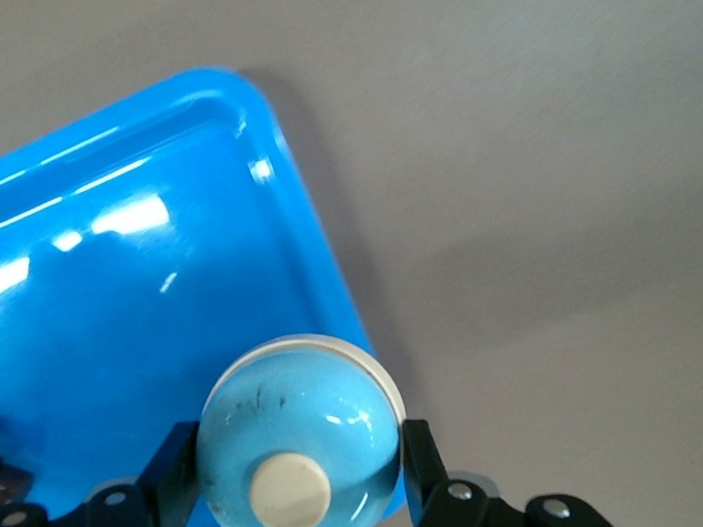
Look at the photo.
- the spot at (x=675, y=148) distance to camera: 27 cm
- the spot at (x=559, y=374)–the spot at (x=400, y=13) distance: 22 cm
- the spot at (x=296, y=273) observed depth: 28 cm
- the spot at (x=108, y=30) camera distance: 27 cm
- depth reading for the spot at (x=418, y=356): 29 cm
